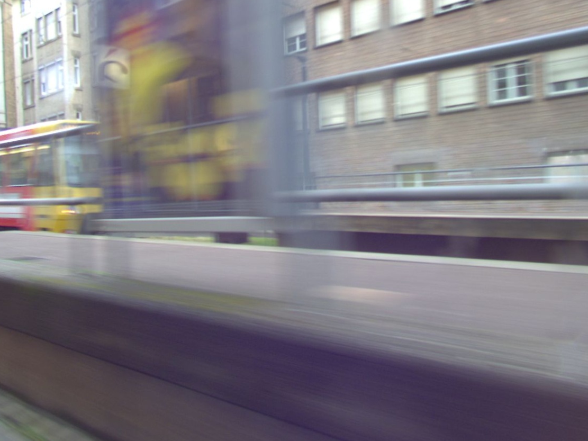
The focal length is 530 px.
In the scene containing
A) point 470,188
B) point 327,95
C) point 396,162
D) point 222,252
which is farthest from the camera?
point 222,252

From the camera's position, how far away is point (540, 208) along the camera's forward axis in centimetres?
155

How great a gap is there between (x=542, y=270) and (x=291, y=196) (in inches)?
76.0

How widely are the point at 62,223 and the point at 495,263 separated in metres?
12.1

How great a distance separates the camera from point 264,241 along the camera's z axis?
50.2 feet

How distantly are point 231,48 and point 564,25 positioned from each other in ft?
3.72

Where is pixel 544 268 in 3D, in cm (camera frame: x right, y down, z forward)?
(150, 28, 331)

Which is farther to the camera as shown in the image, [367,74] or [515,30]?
[367,74]

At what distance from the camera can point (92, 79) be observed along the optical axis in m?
2.90

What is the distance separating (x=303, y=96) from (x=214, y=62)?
0.42 meters

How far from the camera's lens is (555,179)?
62.0 inches

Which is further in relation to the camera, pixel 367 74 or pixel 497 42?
pixel 367 74

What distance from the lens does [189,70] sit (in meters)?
2.35

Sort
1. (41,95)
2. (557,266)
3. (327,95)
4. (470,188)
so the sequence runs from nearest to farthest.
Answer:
(470,188)
(327,95)
(557,266)
(41,95)

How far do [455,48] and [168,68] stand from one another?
4.80 feet

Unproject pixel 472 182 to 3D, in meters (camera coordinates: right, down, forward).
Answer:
(0.56, -0.12, 1.71)

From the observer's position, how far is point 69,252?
4776mm

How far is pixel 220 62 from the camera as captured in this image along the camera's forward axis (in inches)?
88.1

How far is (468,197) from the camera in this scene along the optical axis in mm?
1700

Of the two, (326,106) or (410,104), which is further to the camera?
(326,106)

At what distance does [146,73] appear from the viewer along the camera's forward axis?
2552 mm

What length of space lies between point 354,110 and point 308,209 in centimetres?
39

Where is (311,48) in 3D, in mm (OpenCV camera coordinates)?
(73, -701, 2194)
